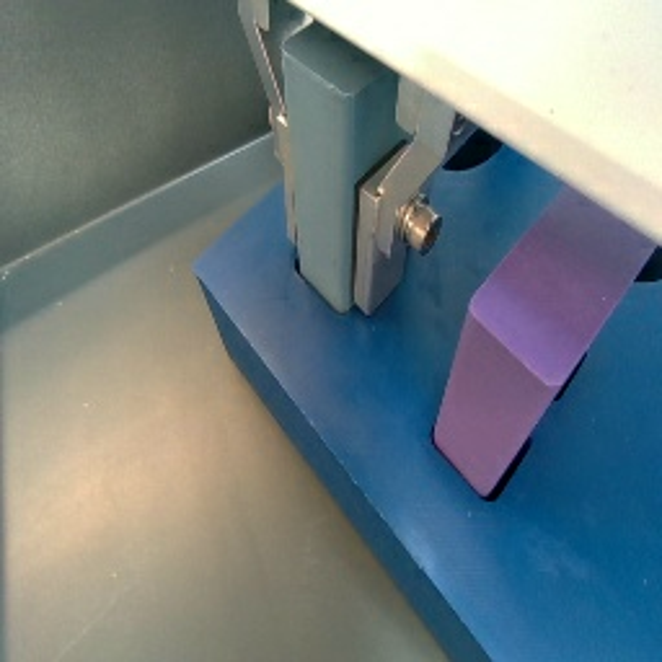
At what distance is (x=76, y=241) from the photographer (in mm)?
242

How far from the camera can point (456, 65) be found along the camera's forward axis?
0.068m

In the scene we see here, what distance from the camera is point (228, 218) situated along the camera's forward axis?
0.784 ft

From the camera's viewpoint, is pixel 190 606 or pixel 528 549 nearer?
pixel 528 549

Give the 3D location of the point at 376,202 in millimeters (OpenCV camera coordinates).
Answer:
(14, -26, 109)

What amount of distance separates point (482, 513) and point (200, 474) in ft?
0.383

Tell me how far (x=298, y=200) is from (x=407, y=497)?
7.6 centimetres

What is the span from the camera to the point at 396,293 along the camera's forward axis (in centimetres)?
14.5

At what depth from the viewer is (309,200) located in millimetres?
125

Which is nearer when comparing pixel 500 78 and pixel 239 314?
pixel 500 78

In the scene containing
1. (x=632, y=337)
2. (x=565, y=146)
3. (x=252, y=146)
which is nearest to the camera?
(x=565, y=146)

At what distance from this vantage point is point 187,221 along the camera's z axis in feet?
0.792

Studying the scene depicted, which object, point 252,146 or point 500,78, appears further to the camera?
point 252,146

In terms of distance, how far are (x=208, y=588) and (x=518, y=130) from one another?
0.506 feet

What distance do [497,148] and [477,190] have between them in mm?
22

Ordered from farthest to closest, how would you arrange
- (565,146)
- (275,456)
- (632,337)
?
(275,456) > (632,337) > (565,146)

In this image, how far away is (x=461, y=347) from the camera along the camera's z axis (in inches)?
3.42

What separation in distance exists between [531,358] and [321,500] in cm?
11.1

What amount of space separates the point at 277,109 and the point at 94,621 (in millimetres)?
156

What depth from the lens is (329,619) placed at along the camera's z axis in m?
0.147

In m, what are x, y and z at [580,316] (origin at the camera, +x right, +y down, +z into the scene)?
(0.049, -0.002, 0.076)

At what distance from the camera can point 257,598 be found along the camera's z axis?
0.499 ft

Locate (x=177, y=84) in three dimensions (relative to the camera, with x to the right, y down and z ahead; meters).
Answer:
(-0.086, -0.109, 0.236)
